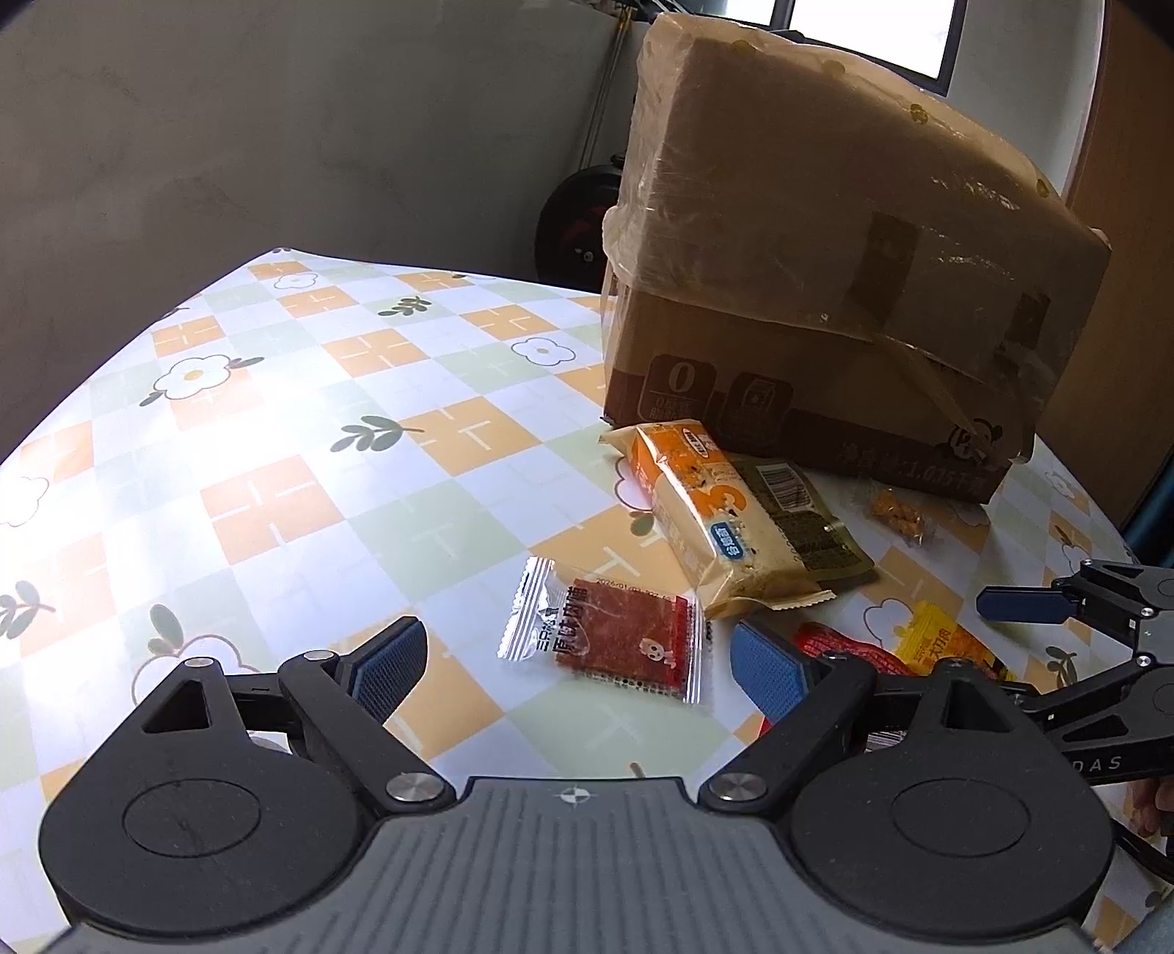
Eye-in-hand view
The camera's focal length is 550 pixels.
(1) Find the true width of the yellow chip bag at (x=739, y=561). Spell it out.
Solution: forty-one millimetres
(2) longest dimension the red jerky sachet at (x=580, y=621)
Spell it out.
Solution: seventy-two millimetres
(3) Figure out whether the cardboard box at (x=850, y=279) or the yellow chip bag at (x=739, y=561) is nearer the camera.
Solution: the yellow chip bag
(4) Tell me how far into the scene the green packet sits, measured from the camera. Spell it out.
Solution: two hundred seventy-four millimetres
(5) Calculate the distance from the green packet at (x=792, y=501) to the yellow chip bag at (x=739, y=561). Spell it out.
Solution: ninety-four millimetres
